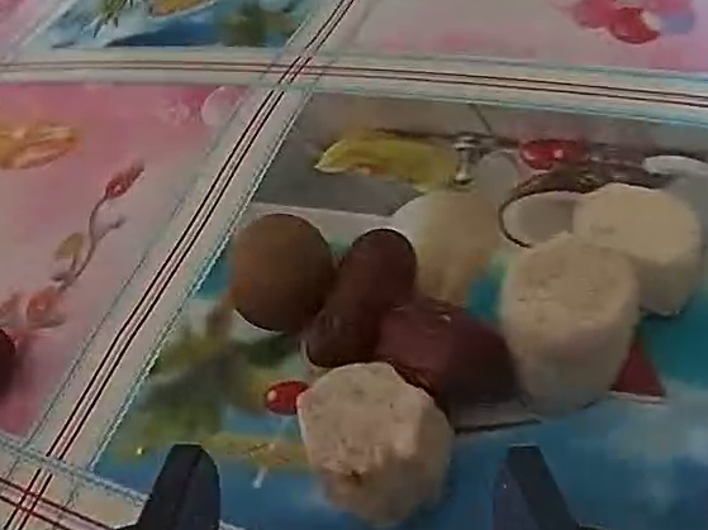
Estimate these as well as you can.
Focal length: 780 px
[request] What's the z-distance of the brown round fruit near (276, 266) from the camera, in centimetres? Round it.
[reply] 16 centimetres, roughly.
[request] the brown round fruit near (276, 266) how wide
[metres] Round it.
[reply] The brown round fruit near (276, 266): about 0.02 metres.
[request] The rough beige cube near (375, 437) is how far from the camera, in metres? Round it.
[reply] 0.12 metres, roughly.
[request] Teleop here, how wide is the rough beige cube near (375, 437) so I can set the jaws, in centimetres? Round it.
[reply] About 2 centimetres, judging by the image.
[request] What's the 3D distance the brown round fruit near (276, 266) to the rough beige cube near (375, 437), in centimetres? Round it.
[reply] About 5 centimetres.
